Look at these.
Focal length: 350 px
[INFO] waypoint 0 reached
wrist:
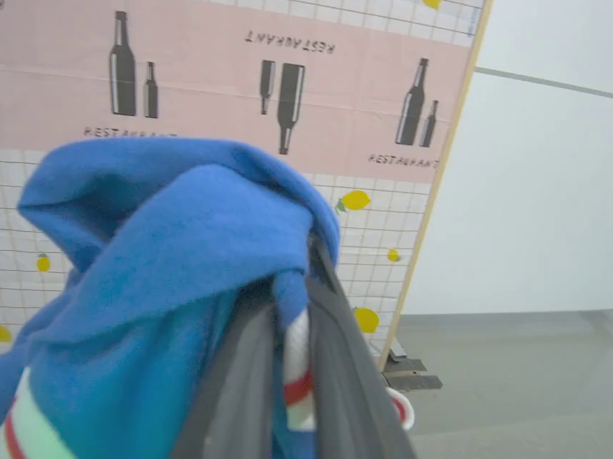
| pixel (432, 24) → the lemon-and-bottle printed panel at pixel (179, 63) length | 0.52 m |
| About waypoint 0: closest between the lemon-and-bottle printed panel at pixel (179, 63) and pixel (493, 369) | The lemon-and-bottle printed panel at pixel (179, 63) |
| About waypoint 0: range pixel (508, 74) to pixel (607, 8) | 0.34 m |
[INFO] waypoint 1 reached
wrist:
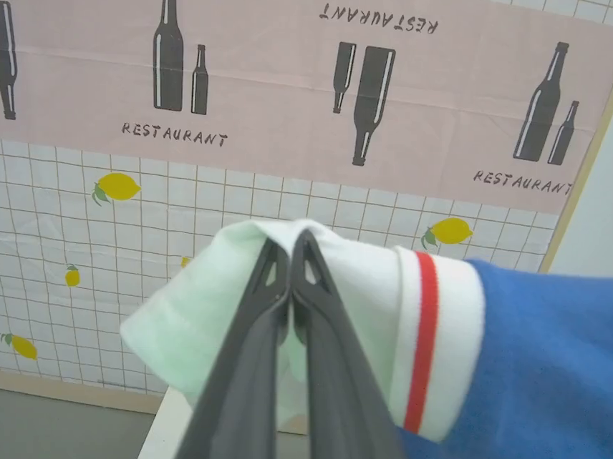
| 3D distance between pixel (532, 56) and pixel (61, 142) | 0.78 m |
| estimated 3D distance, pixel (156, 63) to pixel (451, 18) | 0.45 m |
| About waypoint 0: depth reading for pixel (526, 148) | 1.12 m |
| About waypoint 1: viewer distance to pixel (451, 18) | 0.52 m |
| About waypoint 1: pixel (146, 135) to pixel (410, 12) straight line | 0.45 m |
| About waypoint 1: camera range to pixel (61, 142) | 0.55 m |
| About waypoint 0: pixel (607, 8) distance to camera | 0.98 m |
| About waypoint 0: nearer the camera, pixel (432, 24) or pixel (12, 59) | Pixel (12, 59) |
